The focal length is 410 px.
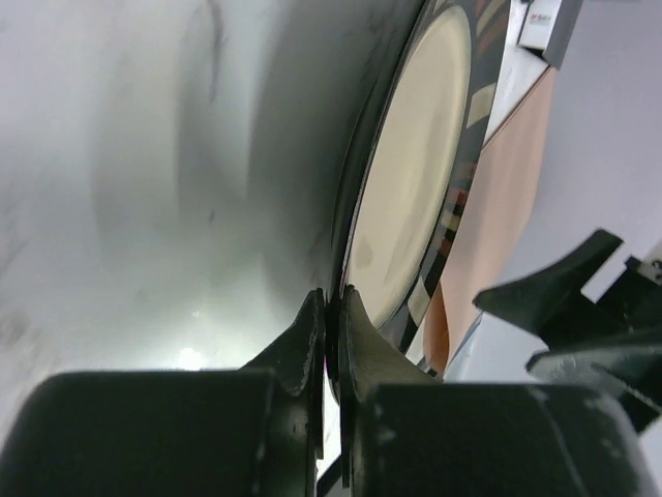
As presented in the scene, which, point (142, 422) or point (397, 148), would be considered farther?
point (397, 148)

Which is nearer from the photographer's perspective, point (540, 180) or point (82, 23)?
point (82, 23)

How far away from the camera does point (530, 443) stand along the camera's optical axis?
1.22 inches

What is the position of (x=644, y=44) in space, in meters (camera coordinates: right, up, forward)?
(0.377, 0.252, 0.491)

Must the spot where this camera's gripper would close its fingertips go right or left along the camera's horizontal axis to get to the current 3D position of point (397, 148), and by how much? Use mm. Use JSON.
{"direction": "right", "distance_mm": 33}

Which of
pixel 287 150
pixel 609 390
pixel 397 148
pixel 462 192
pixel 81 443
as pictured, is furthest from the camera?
pixel 462 192

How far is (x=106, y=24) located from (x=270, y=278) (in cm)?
10.7

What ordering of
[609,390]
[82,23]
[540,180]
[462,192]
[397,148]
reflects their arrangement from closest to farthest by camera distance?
[82,23], [397,148], [609,390], [462,192], [540,180]

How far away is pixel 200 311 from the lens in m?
0.145

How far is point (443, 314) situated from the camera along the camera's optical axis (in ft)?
1.290

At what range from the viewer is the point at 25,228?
0.296ft

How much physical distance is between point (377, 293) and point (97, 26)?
20.1cm

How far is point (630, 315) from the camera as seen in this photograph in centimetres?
28.7

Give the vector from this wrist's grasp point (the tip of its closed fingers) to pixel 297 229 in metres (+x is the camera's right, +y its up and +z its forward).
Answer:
(-0.015, 0.027, 0.026)

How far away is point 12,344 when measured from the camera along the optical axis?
0.097 metres

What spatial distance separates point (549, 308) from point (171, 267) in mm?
292

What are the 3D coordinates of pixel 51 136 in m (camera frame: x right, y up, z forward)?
(-0.063, 0.025, 0.088)

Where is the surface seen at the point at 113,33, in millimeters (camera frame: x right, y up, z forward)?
(-50, 49, 90)

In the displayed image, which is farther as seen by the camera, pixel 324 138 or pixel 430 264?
pixel 430 264

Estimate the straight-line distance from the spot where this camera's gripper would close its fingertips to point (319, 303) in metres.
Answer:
0.025

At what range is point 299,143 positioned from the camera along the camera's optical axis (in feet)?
0.513

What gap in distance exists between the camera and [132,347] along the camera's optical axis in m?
0.126

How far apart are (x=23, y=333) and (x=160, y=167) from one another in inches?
2.11

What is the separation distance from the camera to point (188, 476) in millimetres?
30

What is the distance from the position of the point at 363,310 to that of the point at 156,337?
6.9cm

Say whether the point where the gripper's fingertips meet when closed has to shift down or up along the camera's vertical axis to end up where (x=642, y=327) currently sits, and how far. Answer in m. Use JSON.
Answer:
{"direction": "down", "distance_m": 0.034}

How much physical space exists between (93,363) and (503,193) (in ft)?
1.398
